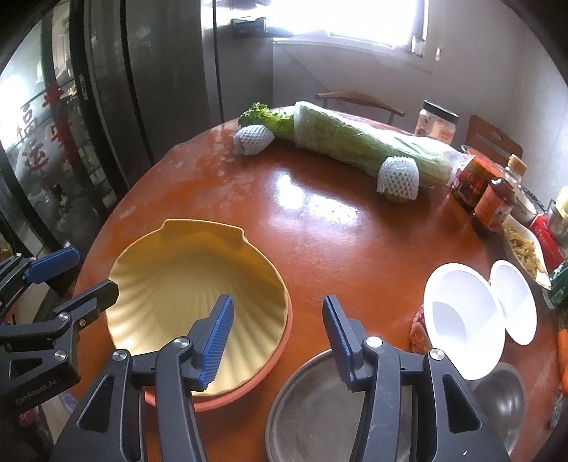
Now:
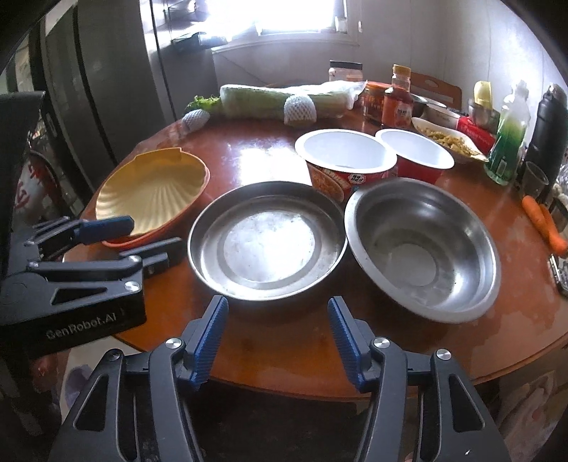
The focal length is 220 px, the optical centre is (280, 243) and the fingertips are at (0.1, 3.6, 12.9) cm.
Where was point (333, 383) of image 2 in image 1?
out of view
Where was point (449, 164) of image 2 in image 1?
[532, 330]
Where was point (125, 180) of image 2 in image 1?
[149, 259]
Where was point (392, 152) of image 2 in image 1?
[502, 327]
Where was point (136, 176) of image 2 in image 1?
[167, 252]
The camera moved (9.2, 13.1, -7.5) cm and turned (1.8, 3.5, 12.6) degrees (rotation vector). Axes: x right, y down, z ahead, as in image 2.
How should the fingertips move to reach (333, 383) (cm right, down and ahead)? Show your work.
In image 1: out of view, so can't triangulate
Estimated depth ≈ 11.7 cm
Right of the camera ≈ 3.4 cm
Down from the camera ≈ 9.0 cm
Offset = (right, down, depth) - fingertips = (3.4, 9.0, 11.7) - (0.1, 3.6, 12.9) = (3.3, 5.4, -1.2) cm
Between the fingers? no
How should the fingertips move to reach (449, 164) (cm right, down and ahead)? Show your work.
In image 1: (532, 330)
Lens distortion: too large to triangulate
Estimated depth ≈ 19.1 cm
Right of the camera ≈ 20.2 cm
Down from the camera ≈ -9.4 cm
Offset = (right, down, depth) - fingertips = (20.2, -9.4, 19.1) - (0.1, 3.6, 12.9) = (20.1, -13.0, 6.2) cm
Between the fingers? no
